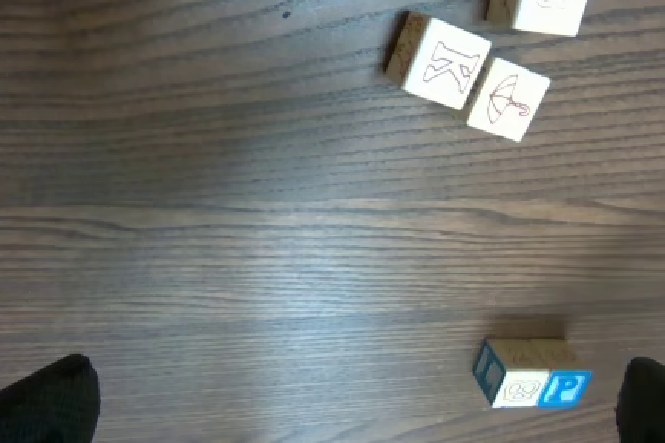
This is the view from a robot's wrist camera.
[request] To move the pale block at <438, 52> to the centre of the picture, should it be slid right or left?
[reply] left
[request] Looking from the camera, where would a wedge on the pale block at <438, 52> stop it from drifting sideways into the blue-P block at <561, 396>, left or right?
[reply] right
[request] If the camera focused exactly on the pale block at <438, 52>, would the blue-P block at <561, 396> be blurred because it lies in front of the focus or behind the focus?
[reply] behind the focus
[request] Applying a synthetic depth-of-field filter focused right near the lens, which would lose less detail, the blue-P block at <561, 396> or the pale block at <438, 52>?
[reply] the pale block
